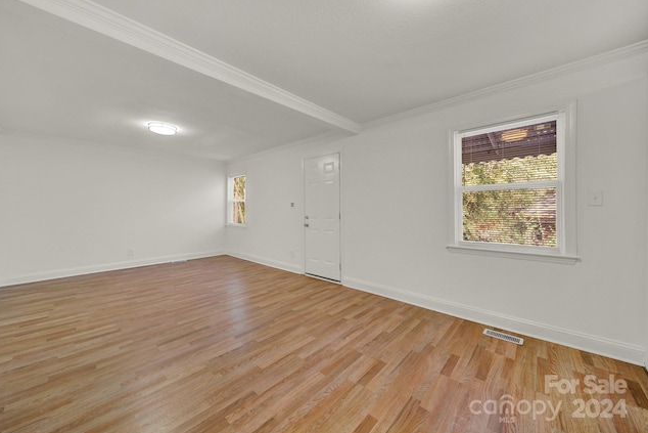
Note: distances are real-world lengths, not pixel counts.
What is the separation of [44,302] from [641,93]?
6.68 meters

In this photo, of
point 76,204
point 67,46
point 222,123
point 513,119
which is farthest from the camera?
point 76,204

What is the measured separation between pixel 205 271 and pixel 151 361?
3.02 m

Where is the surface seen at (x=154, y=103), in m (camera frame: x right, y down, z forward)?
(-2.00, -1.33, 2.98)

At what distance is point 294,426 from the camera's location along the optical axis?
146cm

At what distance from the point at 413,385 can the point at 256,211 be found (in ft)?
15.6

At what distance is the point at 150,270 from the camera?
5.02 m

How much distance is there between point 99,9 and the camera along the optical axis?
1582mm

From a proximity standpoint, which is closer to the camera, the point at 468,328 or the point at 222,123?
the point at 468,328

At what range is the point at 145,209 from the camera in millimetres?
5455

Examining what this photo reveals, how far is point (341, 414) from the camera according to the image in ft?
5.08

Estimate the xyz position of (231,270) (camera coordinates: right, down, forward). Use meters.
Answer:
(-1.84, 1.08, 5.04)

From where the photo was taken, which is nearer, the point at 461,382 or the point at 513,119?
the point at 461,382

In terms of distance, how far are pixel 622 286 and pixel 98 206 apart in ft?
24.2

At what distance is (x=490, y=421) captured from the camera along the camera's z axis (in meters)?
1.50

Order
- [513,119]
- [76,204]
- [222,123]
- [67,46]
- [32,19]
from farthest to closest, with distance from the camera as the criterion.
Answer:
[76,204]
[222,123]
[513,119]
[67,46]
[32,19]

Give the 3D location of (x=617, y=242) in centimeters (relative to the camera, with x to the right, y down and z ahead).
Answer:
(243, 21, 210)

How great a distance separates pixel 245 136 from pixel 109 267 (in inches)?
149

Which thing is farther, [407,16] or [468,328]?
[468,328]

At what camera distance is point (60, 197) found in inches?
176

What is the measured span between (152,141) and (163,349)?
400 centimetres

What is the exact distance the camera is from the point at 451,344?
233cm

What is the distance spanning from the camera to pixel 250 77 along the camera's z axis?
2427mm
